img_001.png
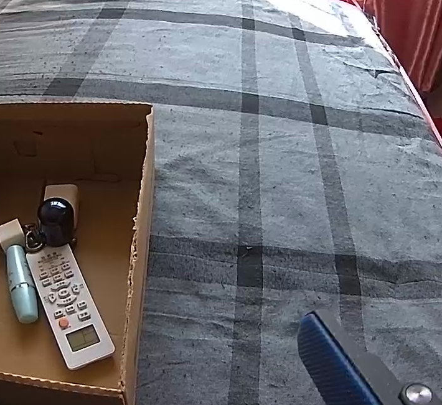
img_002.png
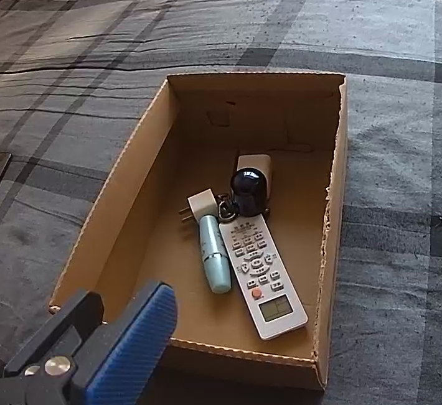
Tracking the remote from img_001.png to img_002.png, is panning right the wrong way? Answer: no
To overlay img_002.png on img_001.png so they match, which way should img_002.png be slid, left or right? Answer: left
